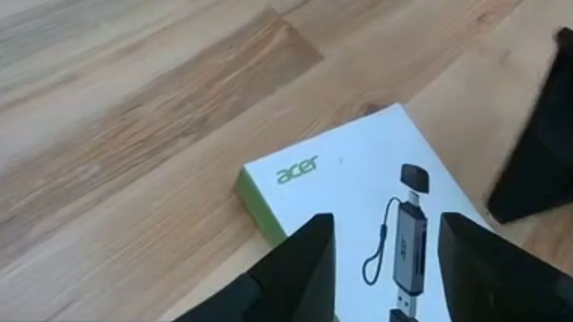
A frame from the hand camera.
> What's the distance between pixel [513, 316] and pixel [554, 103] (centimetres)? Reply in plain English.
The estimated distance from pixel [554, 103] to pixel [513, 316] is 15.8cm.
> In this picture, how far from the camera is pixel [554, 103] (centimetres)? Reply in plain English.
The estimated depth of pixel [554, 103] from the camera is 19.3cm.
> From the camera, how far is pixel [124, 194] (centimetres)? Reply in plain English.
In camera coordinates, pixel [124, 194] has a depth of 18.7cm.
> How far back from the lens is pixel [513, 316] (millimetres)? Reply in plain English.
Looking through the camera, pixel [513, 316] is about 66mm away.
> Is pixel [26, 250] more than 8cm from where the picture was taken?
Yes
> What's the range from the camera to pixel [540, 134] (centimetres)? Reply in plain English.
From the lens, pixel [540, 134] is about 19.6cm away.
